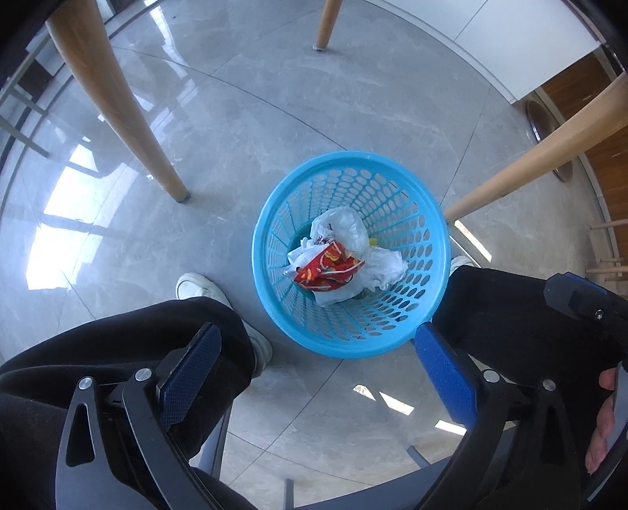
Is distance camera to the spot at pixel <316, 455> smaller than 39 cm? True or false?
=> false
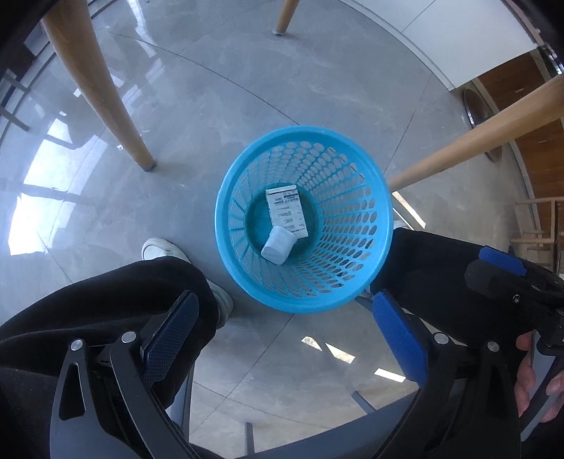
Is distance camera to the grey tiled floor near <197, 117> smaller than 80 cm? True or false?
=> true
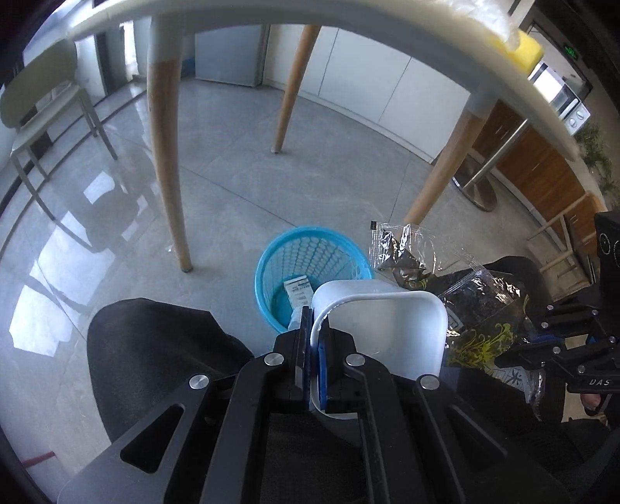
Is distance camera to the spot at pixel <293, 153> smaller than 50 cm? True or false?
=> false
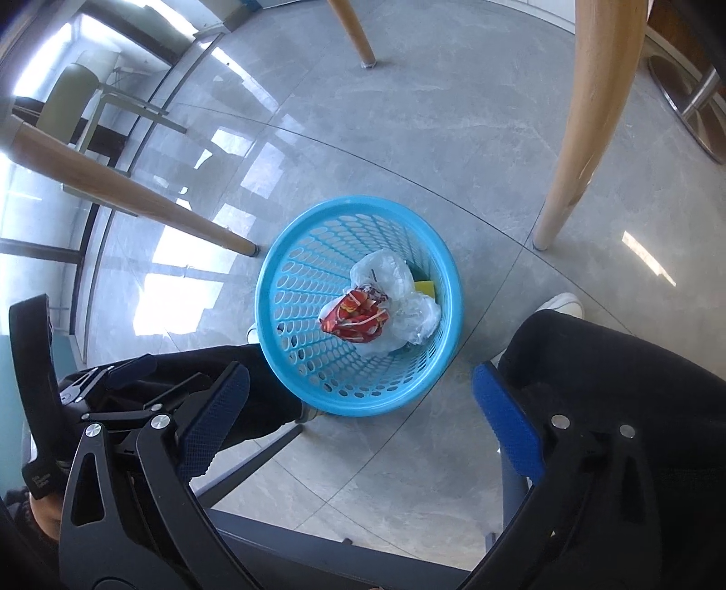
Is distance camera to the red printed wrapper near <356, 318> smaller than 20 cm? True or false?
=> false
